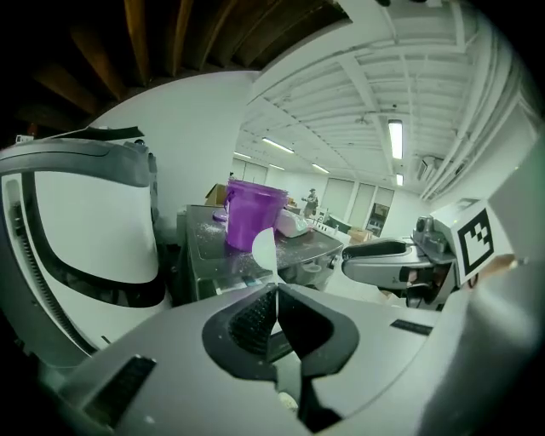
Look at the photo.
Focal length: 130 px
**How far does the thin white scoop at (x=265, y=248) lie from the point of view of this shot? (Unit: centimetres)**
13.4 cm

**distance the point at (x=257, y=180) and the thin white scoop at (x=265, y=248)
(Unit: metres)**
5.649 m

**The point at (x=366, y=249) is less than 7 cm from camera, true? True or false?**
False

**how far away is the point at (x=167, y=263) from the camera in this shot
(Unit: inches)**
43.0 in

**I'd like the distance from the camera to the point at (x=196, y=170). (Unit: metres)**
1.335 m

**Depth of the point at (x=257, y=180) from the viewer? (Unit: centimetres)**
545.2 cm

